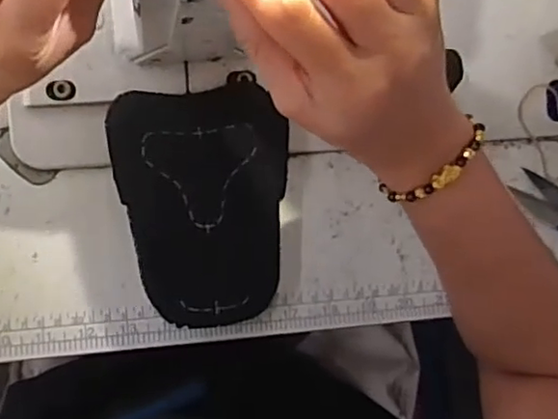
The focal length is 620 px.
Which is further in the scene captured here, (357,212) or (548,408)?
(357,212)

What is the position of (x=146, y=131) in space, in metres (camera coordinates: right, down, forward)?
(-0.080, -0.047, 0.372)

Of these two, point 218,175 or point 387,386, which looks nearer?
point 218,175

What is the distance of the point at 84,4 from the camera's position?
0.241 metres

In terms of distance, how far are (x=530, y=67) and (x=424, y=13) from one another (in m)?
0.236

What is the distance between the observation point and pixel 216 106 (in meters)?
0.376

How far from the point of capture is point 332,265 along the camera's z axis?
40.9 centimetres

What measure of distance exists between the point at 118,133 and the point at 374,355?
318 mm

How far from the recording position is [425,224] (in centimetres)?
31.5

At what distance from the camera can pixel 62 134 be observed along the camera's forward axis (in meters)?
0.384

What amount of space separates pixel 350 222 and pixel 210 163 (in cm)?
10.2

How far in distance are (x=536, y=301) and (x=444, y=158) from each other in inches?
4.81

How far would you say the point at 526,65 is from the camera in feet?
1.403

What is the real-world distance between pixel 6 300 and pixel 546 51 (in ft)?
1.282

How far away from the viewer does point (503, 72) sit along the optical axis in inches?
16.91

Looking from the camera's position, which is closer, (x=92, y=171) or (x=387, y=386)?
(x=92, y=171)

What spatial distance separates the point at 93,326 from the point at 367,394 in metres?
0.273

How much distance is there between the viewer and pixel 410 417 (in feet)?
2.080

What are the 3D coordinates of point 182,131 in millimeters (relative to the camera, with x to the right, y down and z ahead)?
(-59, -47, 375)

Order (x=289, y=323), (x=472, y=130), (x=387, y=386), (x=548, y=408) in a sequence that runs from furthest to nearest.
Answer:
(x=387, y=386) > (x=289, y=323) > (x=548, y=408) > (x=472, y=130)

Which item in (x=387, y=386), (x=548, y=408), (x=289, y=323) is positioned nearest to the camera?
(x=548, y=408)

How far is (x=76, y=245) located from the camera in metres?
0.385

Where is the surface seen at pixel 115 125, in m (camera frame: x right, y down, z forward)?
(-0.099, -0.051, 0.371)
